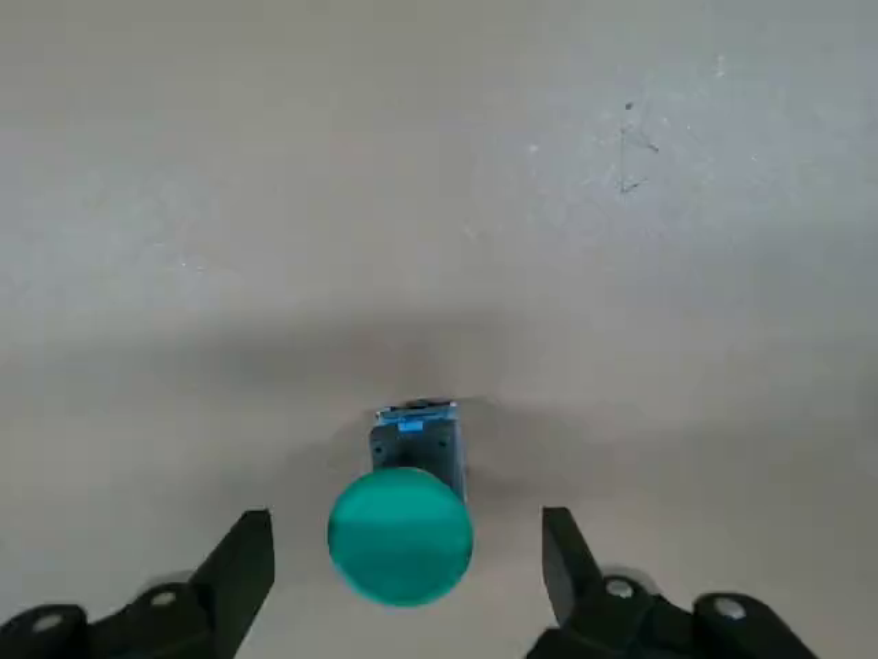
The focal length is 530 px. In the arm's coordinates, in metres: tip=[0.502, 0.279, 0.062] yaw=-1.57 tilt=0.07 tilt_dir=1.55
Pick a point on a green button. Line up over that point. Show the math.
Green button: at (401, 534)
Where the gripper would land: (411, 518)
Offset right in the image ~ -0.001 m
Offset up in the image ~ 0.005 m (as if seen from straight overhead; perspective puts the point's pixel below the landing spot)
Image right, in the arm's axes = (cos(yaw), sin(yaw)) = (cos(-1.57), sin(-1.57)) = (0.001, -1.000)
Image up, in the arm's axes = (-sin(yaw), cos(yaw)) = (1.000, 0.001)
Move = offset right * image right + offset up * image up = -0.001 * (0.001, -1.000) + 0.005 * (1.000, 0.001) = (0.005, 0.001) m
Goal = tip + move = (0.502, 0.279) + (0.005, 0.001) = (0.507, 0.280) m
Distance to move = sqrt(0.005**2 + 0.001**2) = 0.005 m
Already lined up (within 0.02 m)? 0.005 < 0.02, so yes
